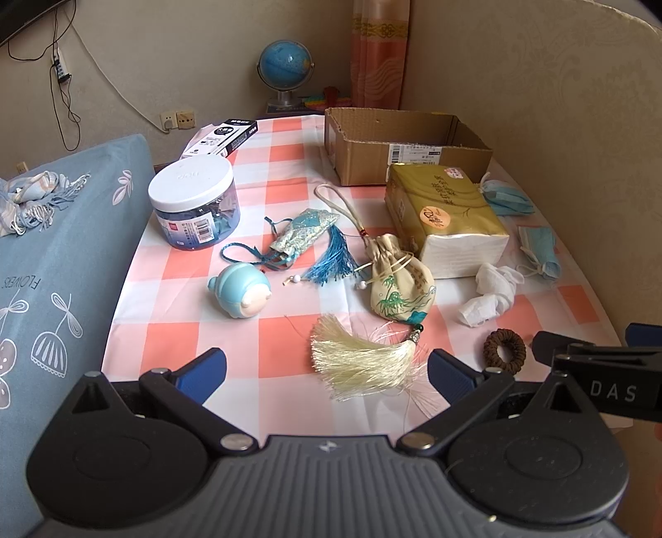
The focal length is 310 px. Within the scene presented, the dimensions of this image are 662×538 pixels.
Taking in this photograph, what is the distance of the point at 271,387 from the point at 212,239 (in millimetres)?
186

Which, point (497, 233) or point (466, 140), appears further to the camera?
point (466, 140)

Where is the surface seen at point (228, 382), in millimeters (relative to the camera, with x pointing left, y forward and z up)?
(82, 235, -85)

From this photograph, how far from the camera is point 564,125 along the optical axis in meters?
0.32

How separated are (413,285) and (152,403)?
9.58 inches

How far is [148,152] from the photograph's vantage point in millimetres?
817

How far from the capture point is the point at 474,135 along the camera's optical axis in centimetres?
41.9

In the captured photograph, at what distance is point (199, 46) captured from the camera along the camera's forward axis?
0.97 metres

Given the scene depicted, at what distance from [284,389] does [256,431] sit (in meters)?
0.04

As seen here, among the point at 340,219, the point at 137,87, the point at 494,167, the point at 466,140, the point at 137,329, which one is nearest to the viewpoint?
the point at 137,329

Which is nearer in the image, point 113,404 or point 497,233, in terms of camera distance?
point 113,404

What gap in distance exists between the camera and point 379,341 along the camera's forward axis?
0.26 metres

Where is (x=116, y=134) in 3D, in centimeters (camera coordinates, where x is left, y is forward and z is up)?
(108.7, 117.7, 73.9)

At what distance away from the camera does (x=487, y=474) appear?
0.04 m

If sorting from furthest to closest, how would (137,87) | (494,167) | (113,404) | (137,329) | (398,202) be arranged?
(137,87)
(494,167)
(398,202)
(137,329)
(113,404)

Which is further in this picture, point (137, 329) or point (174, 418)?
point (137, 329)

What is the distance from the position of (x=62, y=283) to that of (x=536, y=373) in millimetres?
801

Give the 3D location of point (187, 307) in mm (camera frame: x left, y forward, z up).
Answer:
(139, 282, -28)

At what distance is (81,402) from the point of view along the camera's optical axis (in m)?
0.06

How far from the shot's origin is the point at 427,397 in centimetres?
22.5

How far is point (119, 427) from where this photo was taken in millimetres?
55

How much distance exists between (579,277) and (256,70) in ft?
4.54

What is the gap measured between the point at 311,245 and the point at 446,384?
0.23m
